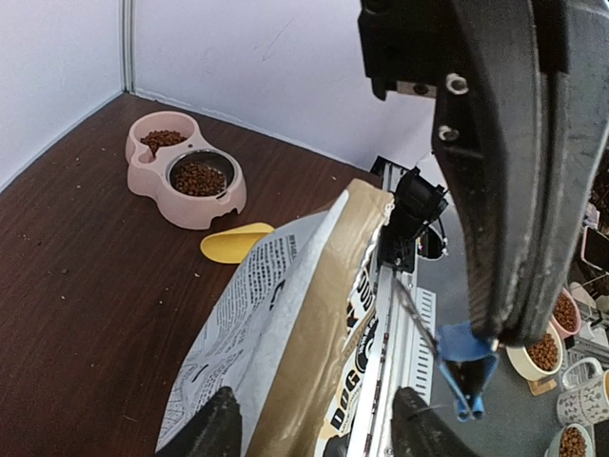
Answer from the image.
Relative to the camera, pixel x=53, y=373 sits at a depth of 28.8cm.
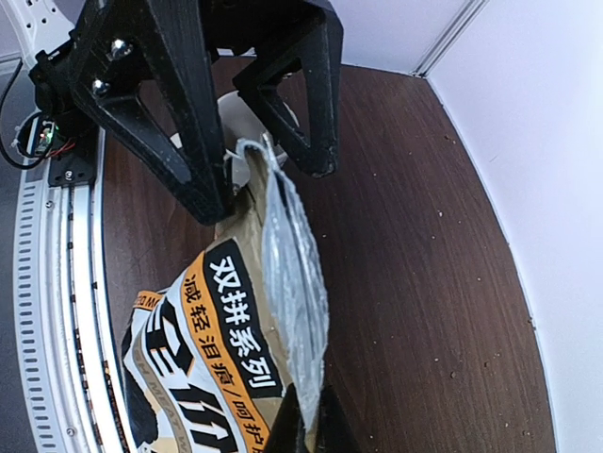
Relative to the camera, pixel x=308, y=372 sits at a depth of 7.9cm.
